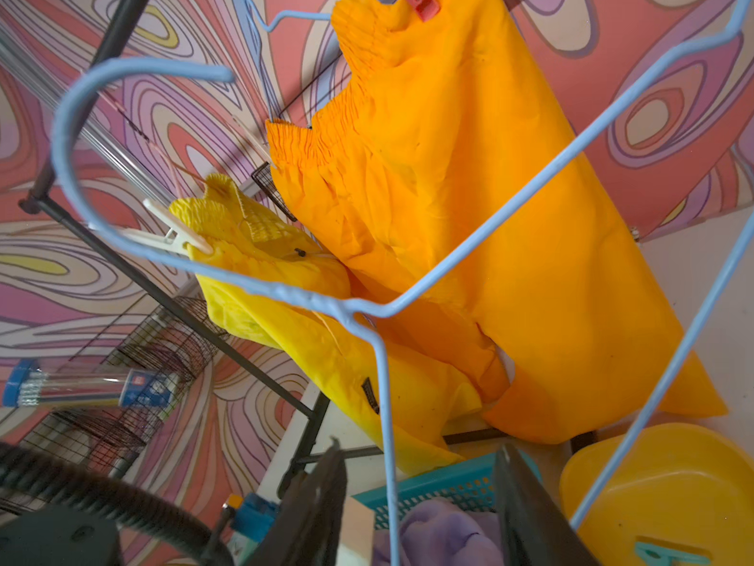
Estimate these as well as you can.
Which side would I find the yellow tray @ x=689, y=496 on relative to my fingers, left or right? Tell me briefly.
From what I can see, right.

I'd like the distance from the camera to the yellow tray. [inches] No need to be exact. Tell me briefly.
About 13 inches from the camera.

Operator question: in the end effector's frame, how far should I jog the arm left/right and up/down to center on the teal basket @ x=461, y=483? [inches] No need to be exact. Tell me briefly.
You'd move 2 inches right and 11 inches down.

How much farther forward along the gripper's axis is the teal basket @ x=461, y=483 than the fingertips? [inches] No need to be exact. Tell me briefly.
7 inches.

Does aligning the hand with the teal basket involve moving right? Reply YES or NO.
YES

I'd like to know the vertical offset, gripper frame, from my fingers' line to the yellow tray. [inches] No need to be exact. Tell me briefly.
Approximately 9 inches down.

